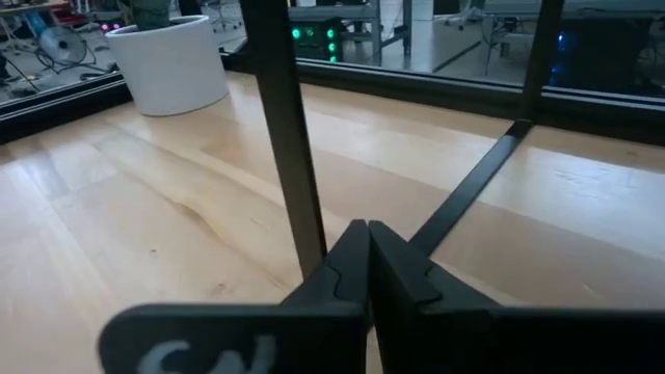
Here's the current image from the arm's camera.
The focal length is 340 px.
Q: Tell me if pixel 661,159 is farther away than pixel 295,254. Reply YES or NO.
A: YES.
Q: Who's closer to the camera, pixel 184,153 or pixel 398,310? Tell me briefly.
A: Pixel 398,310 is the nearer one.
Q: Which would the camera see as farther away: pixel 394,172 or pixel 113,174? Tell me briefly.
A: My answer is pixel 113,174.
Q: Depth to pixel 620,58, please. Tell me briefly.
A: Looks like 2029 millimetres.
Q: Work out how far pixel 394,172 is from pixel 661,159. Tell me briefly.
A: It's about 149 millimetres.
Q: Between pixel 184,153 and pixel 398,310, how far is it? Tell me briefly.
A: About 235 millimetres apart.
